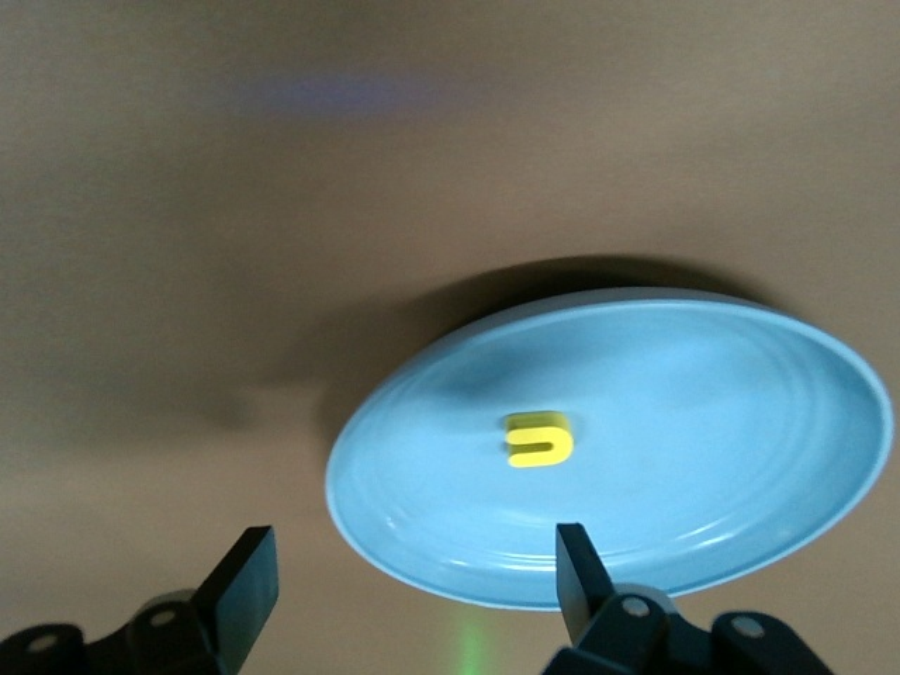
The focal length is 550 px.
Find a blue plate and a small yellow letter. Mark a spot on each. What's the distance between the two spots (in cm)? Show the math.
Blue plate: at (729, 429), depth ≈ 20.6 cm
Small yellow letter: at (539, 436), depth ≈ 19.6 cm
Difference in the image plane ≈ 7.4 cm
Depth difference = 20.6 - 19.6 = 1.0 cm
Distance = sqrt(difference in the image plane^2 + depth difference^2) = sqrt(7.4^2 + 1.0^2) = 7.5 cm
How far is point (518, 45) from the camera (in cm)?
12.0
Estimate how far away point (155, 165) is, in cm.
13.9
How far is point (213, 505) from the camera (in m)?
0.250
